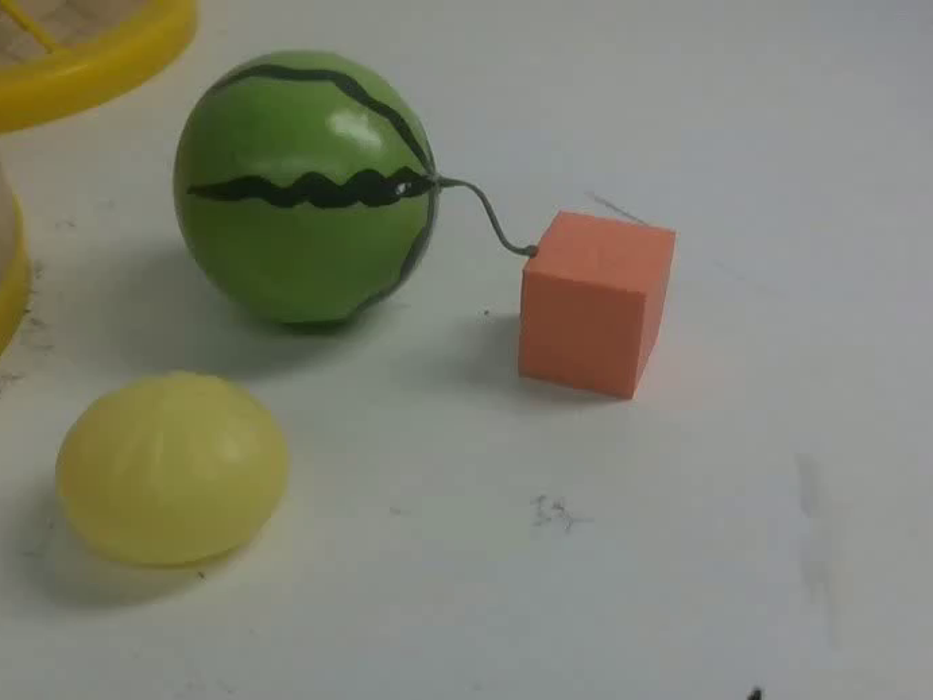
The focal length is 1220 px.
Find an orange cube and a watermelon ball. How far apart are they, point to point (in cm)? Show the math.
Orange cube: at (595, 304), depth ≈ 33.8 cm
Watermelon ball: at (304, 188), depth ≈ 33.3 cm
Offset in the image plane ≈ 8.6 cm
Depth offset = 33.8 − 33.3 = 0.5 cm
Straight-line distance = √(offset in the image plane² + depth offset²) = √(8.6² + 0.5²) = 8.6 cm
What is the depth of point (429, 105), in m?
0.49
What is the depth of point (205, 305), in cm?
39.3
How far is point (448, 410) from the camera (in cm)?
35.2
